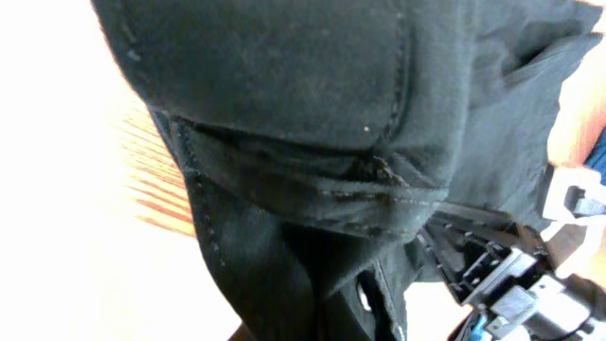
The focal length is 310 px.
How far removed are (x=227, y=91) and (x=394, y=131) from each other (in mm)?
44

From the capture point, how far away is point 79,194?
14.0 cm

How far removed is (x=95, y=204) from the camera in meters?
0.145

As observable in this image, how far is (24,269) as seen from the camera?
5.41 inches

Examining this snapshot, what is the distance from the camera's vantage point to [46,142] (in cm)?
12.7

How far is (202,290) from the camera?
196 millimetres

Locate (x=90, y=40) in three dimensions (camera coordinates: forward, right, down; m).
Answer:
(0.124, -0.087, -0.053)

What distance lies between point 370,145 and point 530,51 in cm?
37.6

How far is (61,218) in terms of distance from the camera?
5.46 inches

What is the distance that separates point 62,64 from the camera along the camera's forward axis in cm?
12.1

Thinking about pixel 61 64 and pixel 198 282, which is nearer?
pixel 61 64

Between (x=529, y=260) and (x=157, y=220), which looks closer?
(x=157, y=220)

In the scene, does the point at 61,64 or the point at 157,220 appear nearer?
the point at 61,64

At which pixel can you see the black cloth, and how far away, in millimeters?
(283,85), 74 millimeters

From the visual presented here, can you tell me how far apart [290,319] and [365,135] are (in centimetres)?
4.8

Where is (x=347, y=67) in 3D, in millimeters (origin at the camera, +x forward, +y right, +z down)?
(75, 10, -25)

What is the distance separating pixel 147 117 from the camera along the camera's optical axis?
5.72 inches

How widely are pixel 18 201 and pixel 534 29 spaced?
0.456m
